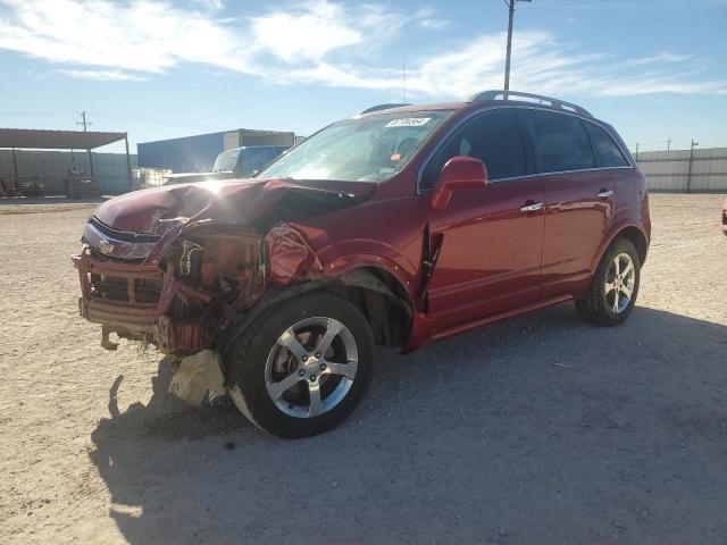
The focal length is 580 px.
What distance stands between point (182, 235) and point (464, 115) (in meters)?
2.09

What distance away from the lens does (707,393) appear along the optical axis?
3.68 metres

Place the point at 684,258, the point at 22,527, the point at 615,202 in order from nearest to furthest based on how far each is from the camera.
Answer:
the point at 22,527 → the point at 615,202 → the point at 684,258

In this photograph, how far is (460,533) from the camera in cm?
235

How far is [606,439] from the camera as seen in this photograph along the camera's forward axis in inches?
122

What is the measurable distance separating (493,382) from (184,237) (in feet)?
7.34

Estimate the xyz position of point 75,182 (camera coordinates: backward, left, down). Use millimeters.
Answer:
(-33312, 16634, -5217)

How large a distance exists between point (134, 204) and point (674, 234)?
11.0 metres

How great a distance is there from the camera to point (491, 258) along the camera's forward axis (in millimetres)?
3883

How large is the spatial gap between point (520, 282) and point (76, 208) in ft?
76.8

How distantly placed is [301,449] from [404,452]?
1.78 feet

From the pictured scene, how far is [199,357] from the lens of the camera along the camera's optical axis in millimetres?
2896

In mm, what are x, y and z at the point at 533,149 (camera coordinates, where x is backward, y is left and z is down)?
(-4332, -1276, -926)

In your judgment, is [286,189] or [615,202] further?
[615,202]

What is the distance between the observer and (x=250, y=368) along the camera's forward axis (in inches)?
114

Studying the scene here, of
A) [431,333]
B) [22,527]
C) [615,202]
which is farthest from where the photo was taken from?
[615,202]

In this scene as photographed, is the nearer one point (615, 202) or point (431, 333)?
point (431, 333)

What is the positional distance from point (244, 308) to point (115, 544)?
3.85 ft

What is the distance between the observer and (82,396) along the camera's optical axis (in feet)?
12.0

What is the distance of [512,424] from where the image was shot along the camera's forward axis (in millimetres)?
3293

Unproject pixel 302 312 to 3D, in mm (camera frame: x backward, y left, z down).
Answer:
(-2996, 316, 210)

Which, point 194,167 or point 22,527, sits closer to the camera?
point 22,527

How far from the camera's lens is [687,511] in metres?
2.47
